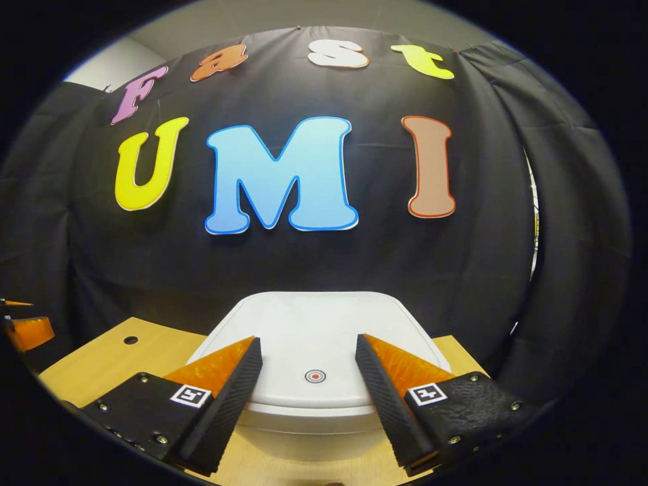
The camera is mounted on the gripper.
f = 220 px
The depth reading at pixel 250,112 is 41.2 centimeters.
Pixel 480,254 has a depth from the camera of 47.5 centimeters.
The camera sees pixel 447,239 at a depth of 47.4 centimeters.
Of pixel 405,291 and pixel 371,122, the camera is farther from pixel 405,291.
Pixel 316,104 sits 41.4 centimeters from the camera.
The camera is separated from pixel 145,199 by 40.7 centimeters.
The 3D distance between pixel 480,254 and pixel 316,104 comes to 60.5 centimeters.
